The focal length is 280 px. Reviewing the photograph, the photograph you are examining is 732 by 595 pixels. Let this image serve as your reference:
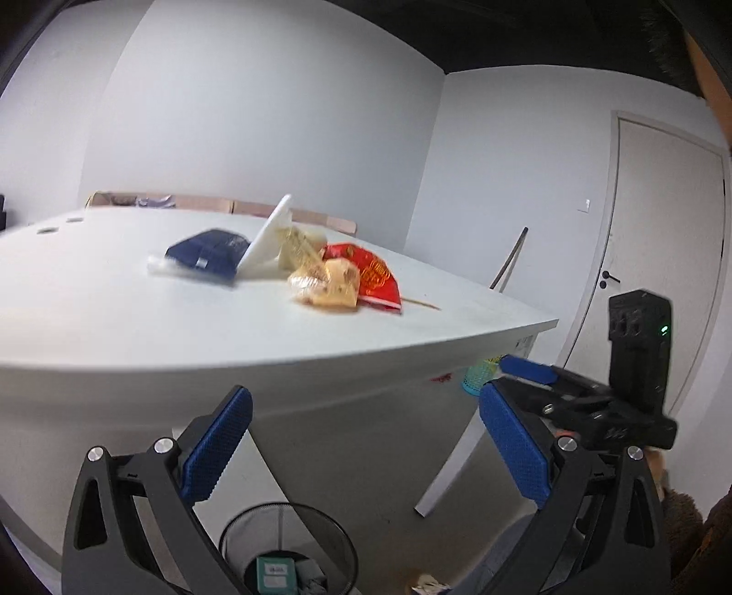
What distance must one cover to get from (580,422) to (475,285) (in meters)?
0.620

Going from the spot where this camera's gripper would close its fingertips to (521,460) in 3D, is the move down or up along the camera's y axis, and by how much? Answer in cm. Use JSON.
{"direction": "down", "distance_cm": 1.8}

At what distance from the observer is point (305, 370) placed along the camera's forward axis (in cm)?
16.1

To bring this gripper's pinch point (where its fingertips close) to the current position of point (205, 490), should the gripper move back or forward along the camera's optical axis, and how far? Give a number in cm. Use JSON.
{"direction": "back", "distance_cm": 6.6}

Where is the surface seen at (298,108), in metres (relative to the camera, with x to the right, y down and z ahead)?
(-0.467, -1.338, 1.553)

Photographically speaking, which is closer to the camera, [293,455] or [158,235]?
[158,235]

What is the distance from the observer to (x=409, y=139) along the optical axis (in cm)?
217.5

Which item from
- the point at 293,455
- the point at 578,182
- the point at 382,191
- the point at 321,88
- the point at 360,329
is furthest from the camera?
the point at 382,191

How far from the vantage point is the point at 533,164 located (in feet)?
5.337

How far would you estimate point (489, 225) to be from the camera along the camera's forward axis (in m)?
1.946

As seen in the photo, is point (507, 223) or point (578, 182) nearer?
point (578, 182)

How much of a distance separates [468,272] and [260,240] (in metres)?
2.028

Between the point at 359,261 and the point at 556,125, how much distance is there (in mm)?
2215

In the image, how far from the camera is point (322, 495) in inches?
29.92

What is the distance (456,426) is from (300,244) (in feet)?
4.276

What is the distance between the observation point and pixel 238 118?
1.356 metres

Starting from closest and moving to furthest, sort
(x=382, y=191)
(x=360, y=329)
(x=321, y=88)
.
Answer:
1. (x=360, y=329)
2. (x=321, y=88)
3. (x=382, y=191)

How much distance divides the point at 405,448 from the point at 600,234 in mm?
1705

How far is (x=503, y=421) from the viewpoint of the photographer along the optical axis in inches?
3.56

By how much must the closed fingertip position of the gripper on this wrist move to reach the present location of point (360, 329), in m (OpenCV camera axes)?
(-0.005, -0.015, 0.090)

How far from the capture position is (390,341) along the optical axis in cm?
21.0

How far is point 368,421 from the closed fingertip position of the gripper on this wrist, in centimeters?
118.0

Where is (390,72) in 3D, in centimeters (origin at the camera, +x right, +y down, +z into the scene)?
(19.7, -195.9, 179.1)

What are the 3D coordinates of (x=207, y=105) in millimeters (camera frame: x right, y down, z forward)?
(-979, -1212, 1194)

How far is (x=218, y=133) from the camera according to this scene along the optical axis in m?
1.324

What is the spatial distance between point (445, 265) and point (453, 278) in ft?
5.362

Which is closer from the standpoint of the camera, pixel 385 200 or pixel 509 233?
pixel 509 233
